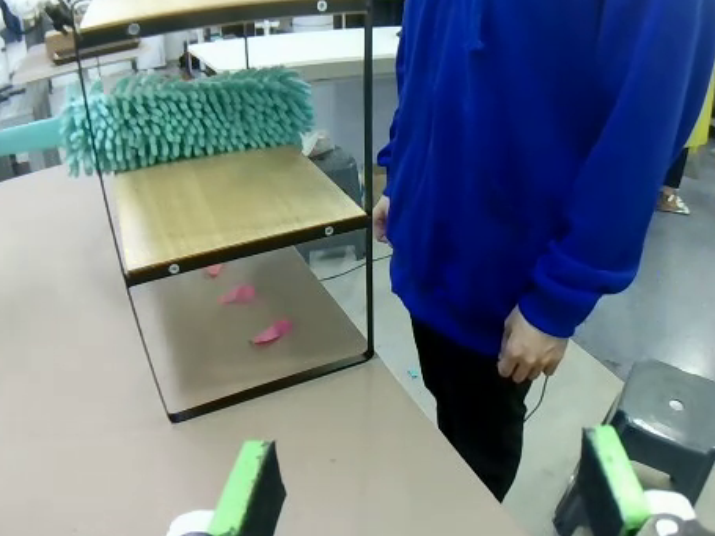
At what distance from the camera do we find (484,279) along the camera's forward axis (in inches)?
26.16

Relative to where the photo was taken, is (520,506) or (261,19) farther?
(520,506)

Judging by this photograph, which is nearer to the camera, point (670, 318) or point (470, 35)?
point (470, 35)

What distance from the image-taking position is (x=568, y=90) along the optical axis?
519mm

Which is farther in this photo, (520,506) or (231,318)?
(520,506)

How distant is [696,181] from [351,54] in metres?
2.349

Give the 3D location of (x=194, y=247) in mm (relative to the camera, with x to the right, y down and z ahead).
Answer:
(-129, -16, 433)

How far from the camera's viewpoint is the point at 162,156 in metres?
0.586

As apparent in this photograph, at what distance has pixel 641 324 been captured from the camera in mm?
1850

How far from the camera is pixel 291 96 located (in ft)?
2.018

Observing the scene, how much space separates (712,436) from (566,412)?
0.575 meters

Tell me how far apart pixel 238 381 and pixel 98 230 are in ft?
1.393

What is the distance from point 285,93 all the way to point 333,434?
1.211 feet

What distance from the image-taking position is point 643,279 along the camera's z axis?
209.8 centimetres

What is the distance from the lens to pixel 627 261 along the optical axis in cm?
53.1

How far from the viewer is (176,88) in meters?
0.570

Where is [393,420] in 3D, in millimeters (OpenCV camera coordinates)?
(31, 136, 492)

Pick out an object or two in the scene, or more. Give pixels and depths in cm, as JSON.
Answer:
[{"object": "blue hoodie", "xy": [563, 96], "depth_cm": 52.3}, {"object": "shelf", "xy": [223, 205], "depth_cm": 49.5}, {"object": "black stool", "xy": [667, 406], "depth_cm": 105.4}, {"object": "duster", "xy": [186, 117], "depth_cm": 58.0}]
